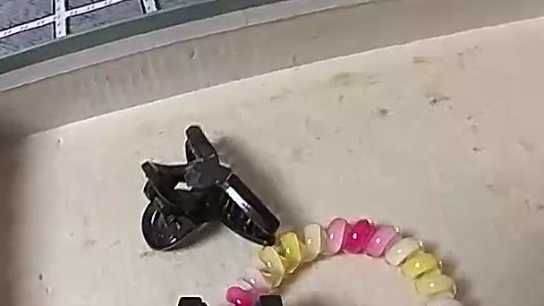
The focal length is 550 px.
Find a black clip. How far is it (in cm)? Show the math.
Pixel: (190, 195)
Edge pixels: (154, 249), (238, 177)
Size in pixels = √((238 - 154)² + (249 - 177)²) = 111 px
Physical size ≈ 3.0 cm
Distance = focal length × physical size / size in pixels = 550 × 3.0 / 111 = 14.9 cm
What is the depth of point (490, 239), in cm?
14.3
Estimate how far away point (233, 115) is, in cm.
17.7
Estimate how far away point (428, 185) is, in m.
0.15
